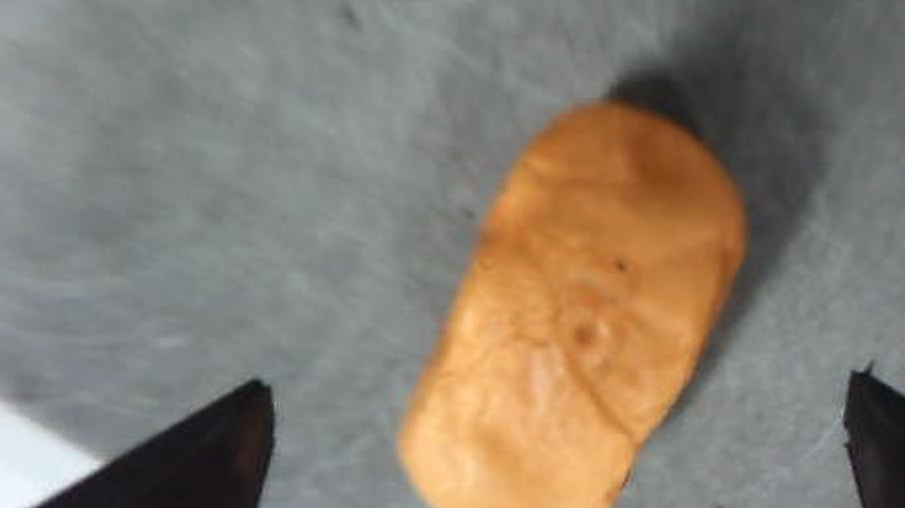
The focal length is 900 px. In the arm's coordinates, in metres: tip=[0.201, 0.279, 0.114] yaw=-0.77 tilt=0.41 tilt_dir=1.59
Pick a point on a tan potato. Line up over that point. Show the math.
Tan potato: at (607, 259)
Going straight down, the gripper lands at: (633, 334)
Error right in the picture ≈ -0.005 m
Error up in the picture ≈ 0.013 m
Picture right, in the arm's axes = (cos(yaw), sin(yaw)) = (cos(-0.77), sin(-0.77)) = (0.718, -0.696)
Picture up, in the arm's axes = (-sin(yaw), cos(yaw)) = (0.696, 0.718)
Move = error right · picture right + error up · picture up = -0.005 · (0.718, -0.696) + 0.013 · (0.696, 0.718) = (0.005, 0.013) m
New position = tip + move = (0.201, 0.279) + (0.005, 0.013) = (0.206, 0.292) m
Distance to move = √(0.005² + 0.013²) = 0.014 m
Lined up before the move (within 0.02 m)? 0.014 < 0.02, so yes
